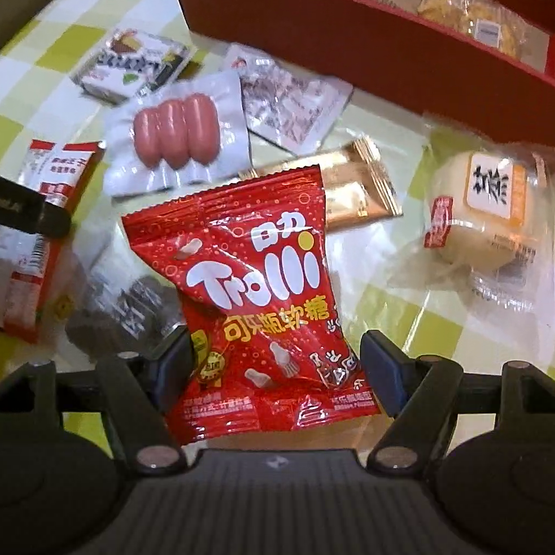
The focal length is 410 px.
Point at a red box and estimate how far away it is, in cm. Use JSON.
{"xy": [404, 59], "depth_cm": 20.1}
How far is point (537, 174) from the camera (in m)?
0.171
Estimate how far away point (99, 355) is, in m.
0.194
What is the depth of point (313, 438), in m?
0.172
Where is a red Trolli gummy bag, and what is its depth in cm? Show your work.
Location: (241, 250)
Edge pixels: (218, 188), (276, 430)
Span in pixels = sqrt((276 - 218)^2 + (430 - 188)^2) = 249 px
Physical span: about 8.3 cm
Distance from the camera = focal length * physical span / span in pixels = 410 * 8.3 / 249 = 13.7 cm
